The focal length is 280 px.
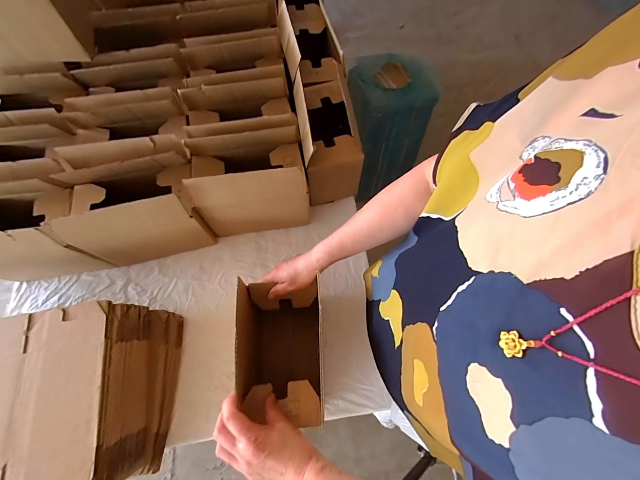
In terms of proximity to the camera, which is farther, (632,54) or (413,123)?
(413,123)

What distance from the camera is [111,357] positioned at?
0.48 meters

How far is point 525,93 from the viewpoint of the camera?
25.8 centimetres

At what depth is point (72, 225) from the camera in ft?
1.63

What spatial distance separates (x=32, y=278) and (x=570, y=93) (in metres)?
0.97

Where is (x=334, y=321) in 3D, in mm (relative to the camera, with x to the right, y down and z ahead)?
(33, 184, 636)

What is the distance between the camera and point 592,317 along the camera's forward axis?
0.15m

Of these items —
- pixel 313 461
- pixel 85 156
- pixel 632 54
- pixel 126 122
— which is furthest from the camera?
pixel 126 122

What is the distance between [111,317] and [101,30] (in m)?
0.70

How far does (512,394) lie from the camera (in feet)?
0.64

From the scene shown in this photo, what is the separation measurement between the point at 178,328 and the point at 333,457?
92.8 centimetres

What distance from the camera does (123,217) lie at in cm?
51.8

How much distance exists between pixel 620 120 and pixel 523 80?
7.330ft

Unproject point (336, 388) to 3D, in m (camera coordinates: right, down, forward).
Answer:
(0.035, 0.308, 0.587)

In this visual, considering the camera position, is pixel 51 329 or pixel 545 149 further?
pixel 51 329

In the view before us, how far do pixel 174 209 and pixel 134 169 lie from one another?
0.11 meters

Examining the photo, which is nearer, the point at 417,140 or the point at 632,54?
the point at 632,54

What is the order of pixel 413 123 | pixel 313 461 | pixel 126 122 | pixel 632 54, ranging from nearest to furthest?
pixel 632 54 → pixel 313 461 → pixel 126 122 → pixel 413 123

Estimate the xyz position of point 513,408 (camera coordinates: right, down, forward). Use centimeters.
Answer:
(13.2, 11.5, 19.3)

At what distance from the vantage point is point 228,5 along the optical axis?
0.71m

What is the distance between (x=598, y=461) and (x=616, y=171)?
157mm

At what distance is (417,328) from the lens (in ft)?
1.05

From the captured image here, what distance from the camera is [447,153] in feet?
1.14
